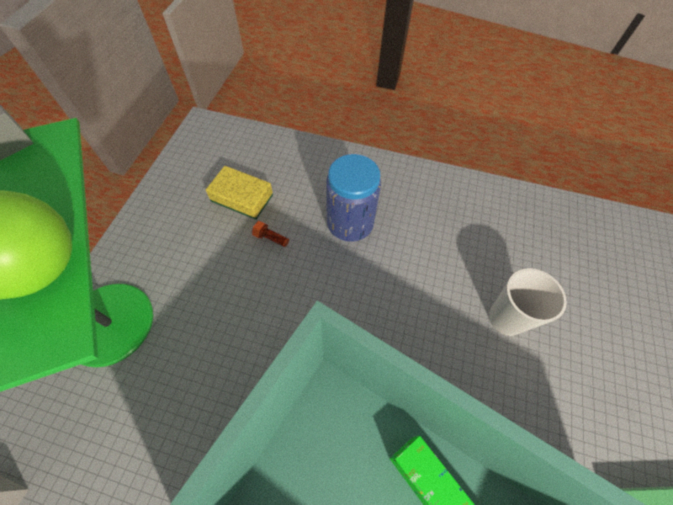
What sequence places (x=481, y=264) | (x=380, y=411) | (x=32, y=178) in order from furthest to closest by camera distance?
(x=481, y=264), (x=380, y=411), (x=32, y=178)

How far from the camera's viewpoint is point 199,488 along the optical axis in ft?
0.97

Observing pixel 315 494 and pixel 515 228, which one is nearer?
pixel 315 494

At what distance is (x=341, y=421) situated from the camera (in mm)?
475

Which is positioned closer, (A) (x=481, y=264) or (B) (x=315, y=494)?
(B) (x=315, y=494)

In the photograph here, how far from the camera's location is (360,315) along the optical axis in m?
0.55

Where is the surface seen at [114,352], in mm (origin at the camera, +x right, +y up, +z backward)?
(-298, -134, -507)

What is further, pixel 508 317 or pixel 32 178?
pixel 508 317

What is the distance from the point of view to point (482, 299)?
0.56 metres

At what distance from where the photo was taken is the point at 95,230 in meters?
1.57

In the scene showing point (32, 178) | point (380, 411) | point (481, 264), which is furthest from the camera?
point (481, 264)

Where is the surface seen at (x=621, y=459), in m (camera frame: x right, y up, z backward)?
(0.349, -0.254, -0.462)

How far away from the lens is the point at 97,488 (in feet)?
1.44

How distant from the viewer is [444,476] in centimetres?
40.7

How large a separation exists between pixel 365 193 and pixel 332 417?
29.1cm

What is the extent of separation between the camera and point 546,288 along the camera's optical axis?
49.2 cm

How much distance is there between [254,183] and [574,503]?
567 millimetres

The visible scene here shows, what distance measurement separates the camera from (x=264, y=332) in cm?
53.2

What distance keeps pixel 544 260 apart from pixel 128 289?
0.64 m

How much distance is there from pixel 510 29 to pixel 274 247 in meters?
2.50

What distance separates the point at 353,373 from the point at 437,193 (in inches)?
13.83

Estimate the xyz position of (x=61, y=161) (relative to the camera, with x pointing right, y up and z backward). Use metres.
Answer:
(-0.280, 0.093, -0.384)

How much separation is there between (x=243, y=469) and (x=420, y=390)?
8.39 inches
